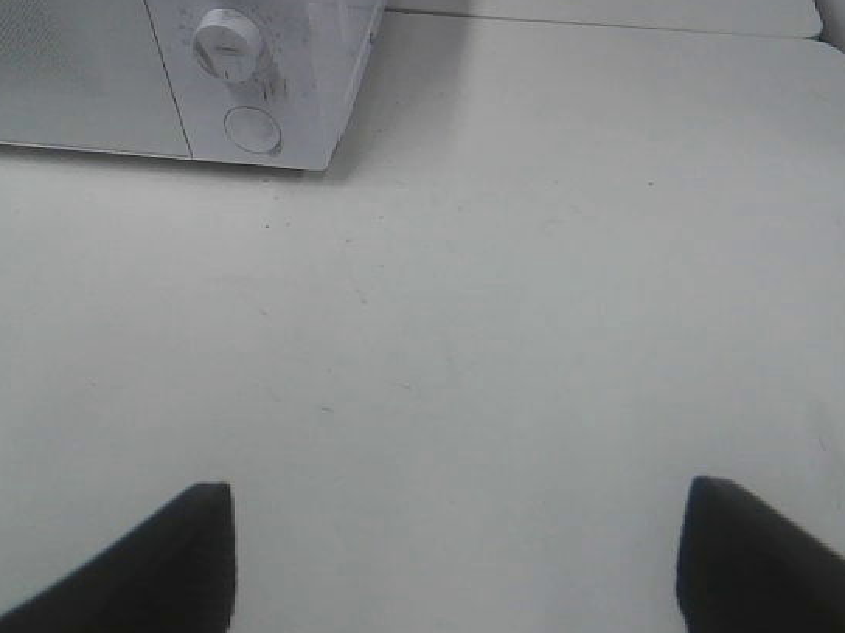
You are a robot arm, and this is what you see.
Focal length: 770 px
- Hey, is the microwave at column 194, row 76 at most 800 mm away from the gripper's fingertips if you measure in a straight line?
a: Yes b: No
- a
- Which way, right or left, should the round knob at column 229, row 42 be shifted to be centred horizontally in the image?
a: right b: left
- a
- The round button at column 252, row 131 stays still: does the gripper need to go right to line up with it?
a: Yes b: No
- b
- If the gripper moves 200 mm straight forward, do its fingertips undershoot the position level with the round knob?
a: Yes b: No
- a
